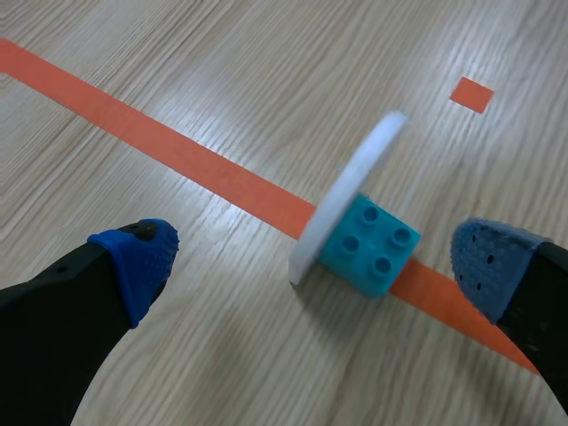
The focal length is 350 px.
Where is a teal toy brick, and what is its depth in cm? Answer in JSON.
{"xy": [367, 250], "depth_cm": 14.7}
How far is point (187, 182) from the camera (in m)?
0.19
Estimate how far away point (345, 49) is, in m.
0.21
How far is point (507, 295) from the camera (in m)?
0.09
